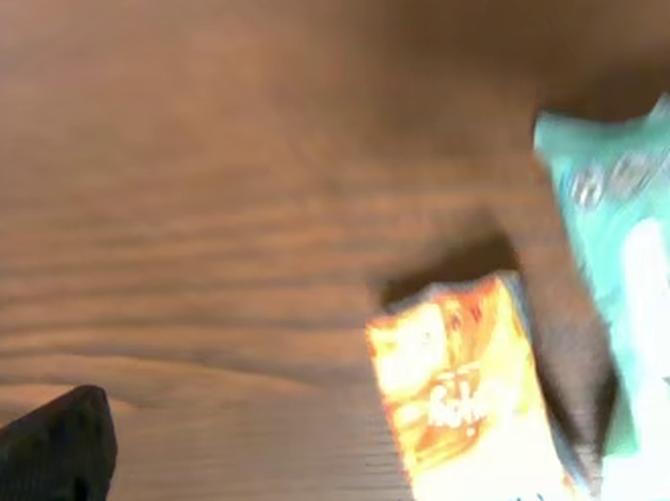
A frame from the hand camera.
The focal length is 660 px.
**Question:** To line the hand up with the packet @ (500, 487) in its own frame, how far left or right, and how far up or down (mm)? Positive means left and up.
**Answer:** -29, -89

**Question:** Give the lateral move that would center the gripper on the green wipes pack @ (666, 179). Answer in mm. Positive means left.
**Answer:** -73

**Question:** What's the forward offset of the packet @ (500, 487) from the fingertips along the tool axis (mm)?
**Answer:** 63

